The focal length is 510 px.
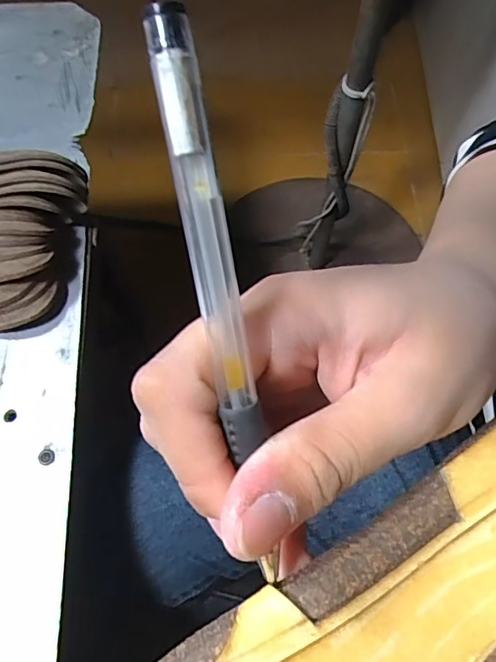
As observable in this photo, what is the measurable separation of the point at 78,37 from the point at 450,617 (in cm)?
57.2

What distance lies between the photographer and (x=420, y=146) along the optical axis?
110.9 centimetres

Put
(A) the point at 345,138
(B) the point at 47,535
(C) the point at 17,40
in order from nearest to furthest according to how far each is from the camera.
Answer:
(B) the point at 47,535
(C) the point at 17,40
(A) the point at 345,138

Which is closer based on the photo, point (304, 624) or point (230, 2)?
point (304, 624)

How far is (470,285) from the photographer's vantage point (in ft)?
0.498

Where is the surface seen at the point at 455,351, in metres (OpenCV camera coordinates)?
(0.055, 0.006, 0.135)

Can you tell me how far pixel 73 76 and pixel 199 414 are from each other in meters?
0.485

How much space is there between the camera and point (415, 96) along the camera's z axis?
3.532 ft

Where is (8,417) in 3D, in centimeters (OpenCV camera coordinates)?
(-16.8, 6.1, 36.0)

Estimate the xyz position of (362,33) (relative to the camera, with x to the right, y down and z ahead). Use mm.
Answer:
(112, -291, 498)

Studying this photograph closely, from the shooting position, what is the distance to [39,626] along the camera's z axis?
308mm

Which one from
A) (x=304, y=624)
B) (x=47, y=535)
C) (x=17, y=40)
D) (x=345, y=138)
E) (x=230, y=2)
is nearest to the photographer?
(x=304, y=624)

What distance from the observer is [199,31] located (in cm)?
111.1

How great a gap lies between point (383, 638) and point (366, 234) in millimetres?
890

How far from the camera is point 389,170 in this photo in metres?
1.078

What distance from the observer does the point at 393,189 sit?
1.056m

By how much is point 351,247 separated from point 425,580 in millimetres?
855

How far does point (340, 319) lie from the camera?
5.17 inches

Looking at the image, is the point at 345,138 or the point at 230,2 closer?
the point at 345,138

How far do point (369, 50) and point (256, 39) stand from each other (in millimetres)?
898

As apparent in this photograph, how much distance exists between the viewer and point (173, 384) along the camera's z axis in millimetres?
114

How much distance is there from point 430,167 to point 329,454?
1.112 m

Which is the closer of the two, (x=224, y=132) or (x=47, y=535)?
(x=47, y=535)
